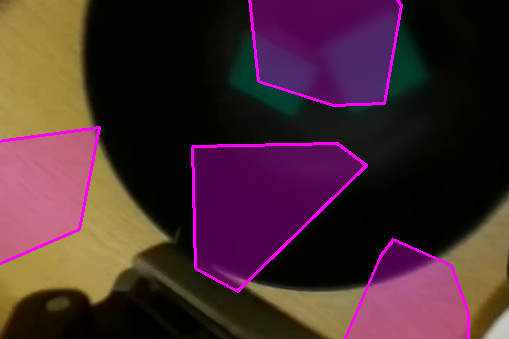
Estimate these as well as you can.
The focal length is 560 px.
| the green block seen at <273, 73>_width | 2 cm |
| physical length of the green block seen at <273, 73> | 3 cm |
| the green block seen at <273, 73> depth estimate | 23 cm |
